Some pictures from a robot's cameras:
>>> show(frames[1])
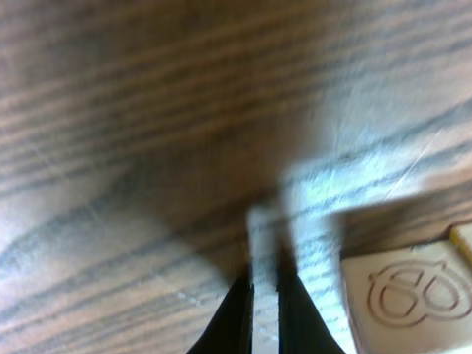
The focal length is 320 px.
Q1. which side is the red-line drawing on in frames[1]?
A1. Right

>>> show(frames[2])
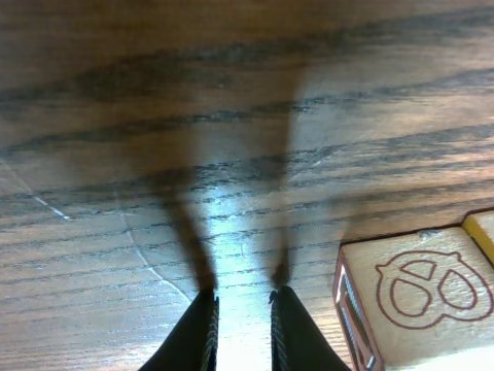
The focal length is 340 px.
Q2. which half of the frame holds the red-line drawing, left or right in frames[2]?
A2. Right

